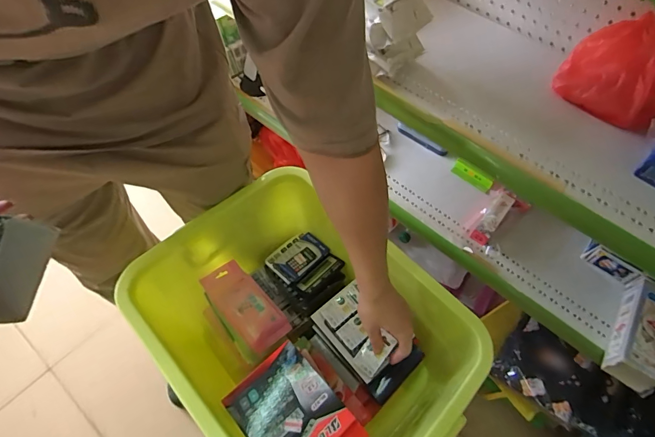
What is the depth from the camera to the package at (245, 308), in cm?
70.0
